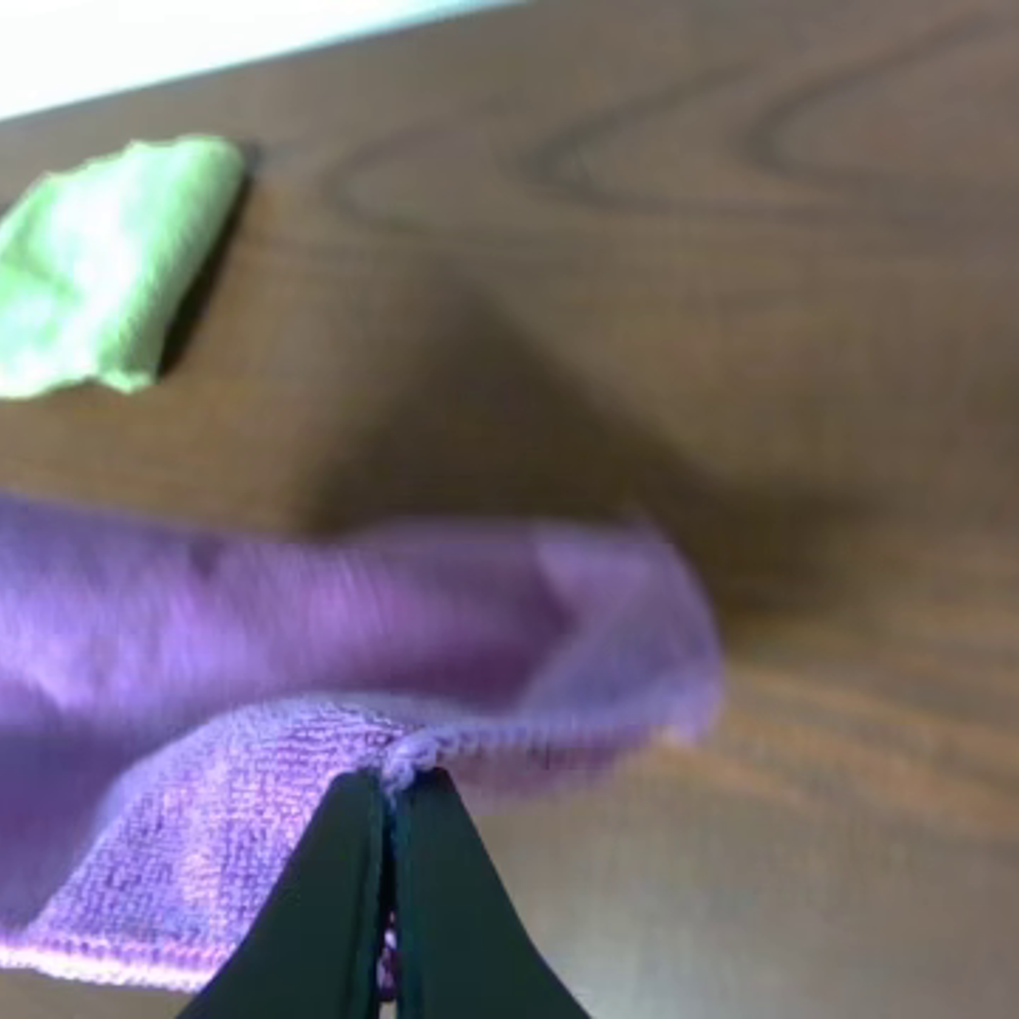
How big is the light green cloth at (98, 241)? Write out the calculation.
Actual span ≈ 14.8 cm
Edges: (31, 394), (142, 143)
Span in the image = √((142 − 31)² + (394 − 143)²) = 274 px
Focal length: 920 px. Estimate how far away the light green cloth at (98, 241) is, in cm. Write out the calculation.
Depth = focal length × actual span / span in the image = 920 × 14.8 / 274 = 49.7 cm
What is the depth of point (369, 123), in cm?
46.8
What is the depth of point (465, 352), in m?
0.390
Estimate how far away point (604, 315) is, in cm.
36.5
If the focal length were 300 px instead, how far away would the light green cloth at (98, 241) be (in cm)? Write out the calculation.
Depth = focal length × actual span / span in the image = 300 × 14.8 / 274 = 16.2 cm
